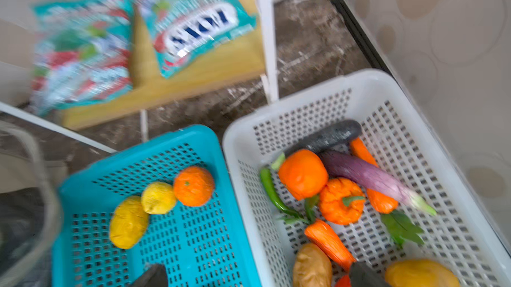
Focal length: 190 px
If the picture were reflected across its vertical centre line, is the orange round fruit at <194, 185> then to the right or left of the carrot?
[A] right
[B] left
[A] right
Would it be false to say the carrot is to the left of the orange round fruit at <194, 185> from the camera's view?
[A] yes
[B] no
[A] yes
